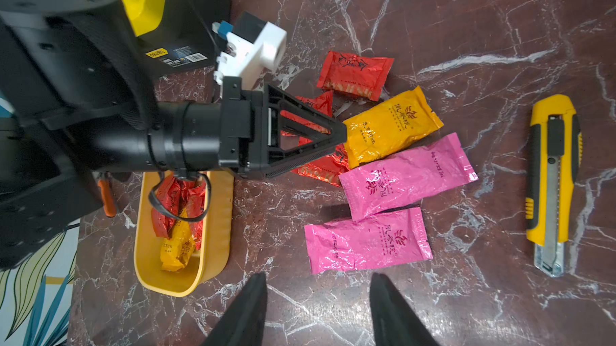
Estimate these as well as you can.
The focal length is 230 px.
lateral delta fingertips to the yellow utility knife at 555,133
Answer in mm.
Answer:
right by 225 millimeters
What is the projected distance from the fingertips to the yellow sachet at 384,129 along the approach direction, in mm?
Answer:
192 millimeters
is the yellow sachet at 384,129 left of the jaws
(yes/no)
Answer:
no
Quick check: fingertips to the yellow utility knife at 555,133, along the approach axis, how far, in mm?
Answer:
140 millimeters
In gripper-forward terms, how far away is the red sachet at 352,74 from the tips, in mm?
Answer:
256 millimeters
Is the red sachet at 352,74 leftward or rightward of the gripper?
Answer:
right
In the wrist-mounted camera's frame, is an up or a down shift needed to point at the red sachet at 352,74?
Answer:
up
